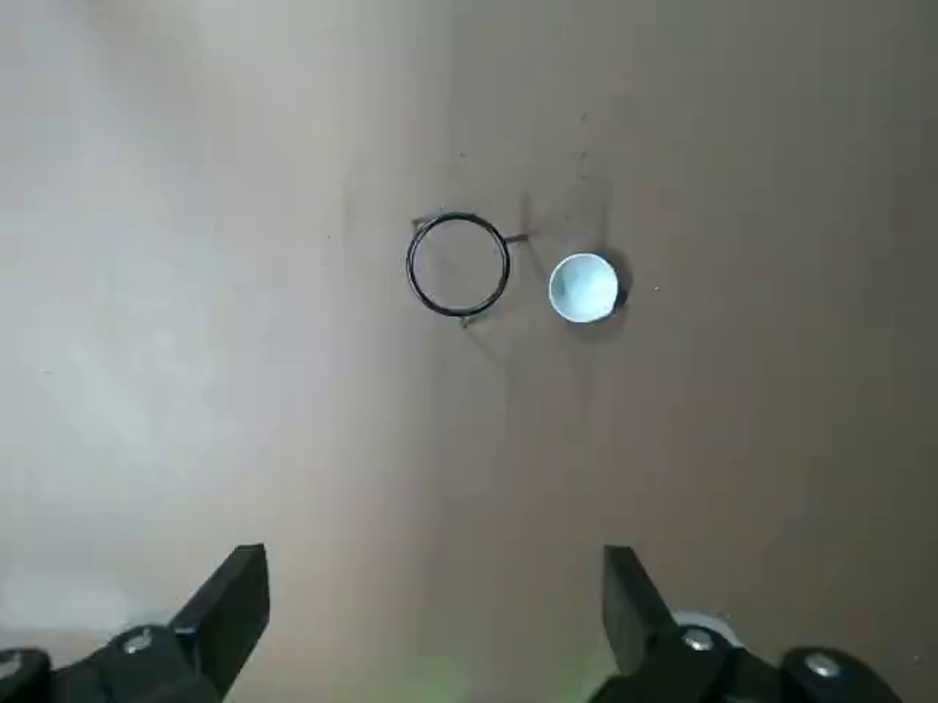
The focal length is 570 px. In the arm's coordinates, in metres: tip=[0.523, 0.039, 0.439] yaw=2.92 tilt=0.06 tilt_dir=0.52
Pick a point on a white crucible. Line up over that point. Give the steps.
White crucible: pixel (585, 286)
Where the gripper would land: (481, 341)
Error right in the image ≈ 0.103 m
Error up in the image ≈ 0.056 m
Image right, in the arm's axes = (cos(yaw), sin(yaw)) = (cos(2.92), sin(2.92)) = (-0.976, 0.220)
Image up, in the arm's axes = (-sin(yaw), cos(yaw)) = (-0.220, -0.976)
Move = error right · image right + error up · image up = 0.103 · (-0.976, 0.220) + 0.056 · (-0.220, -0.976) = (-0.113, -0.032) m
Goal = tip + move = (0.523, 0.039) + (-0.113, -0.032) = (0.410, 0.007) m
Length of the move = √((-0.113)² + (-0.032)²) = 0.117 m
Lined up before moving (within 0.02 m)? 0.117 ≥ 0.02, so no
